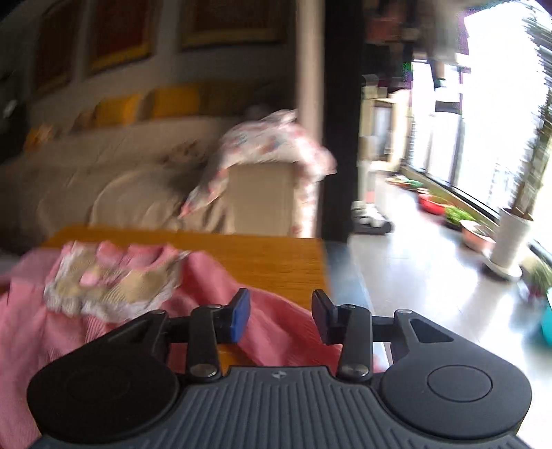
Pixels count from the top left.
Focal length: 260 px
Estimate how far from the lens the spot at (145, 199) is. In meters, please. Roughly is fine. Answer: That's 0.92 meters.
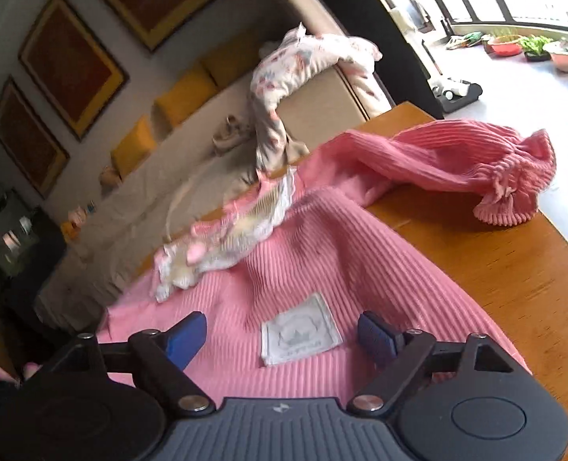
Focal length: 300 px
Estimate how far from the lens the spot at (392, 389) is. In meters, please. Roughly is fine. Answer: That's 0.06 meters.
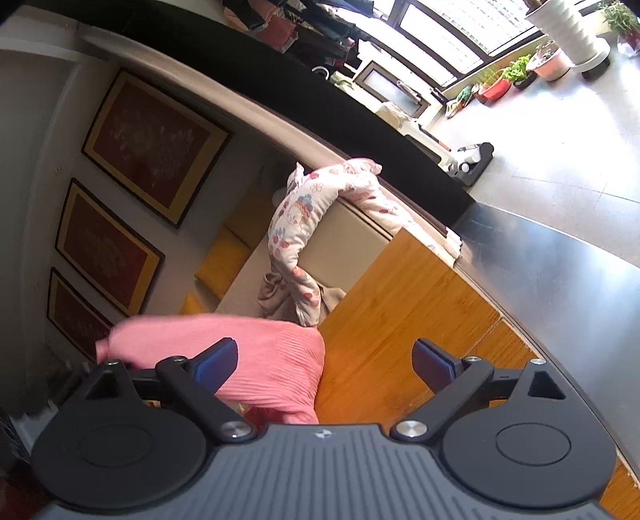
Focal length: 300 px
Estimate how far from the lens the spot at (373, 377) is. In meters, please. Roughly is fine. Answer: That's 0.23 meters.
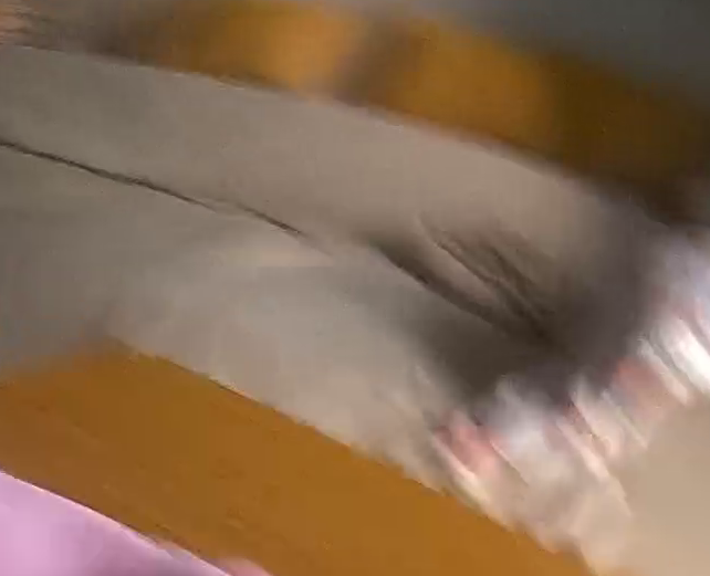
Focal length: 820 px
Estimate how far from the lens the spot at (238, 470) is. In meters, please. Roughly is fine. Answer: That's 0.46 meters.
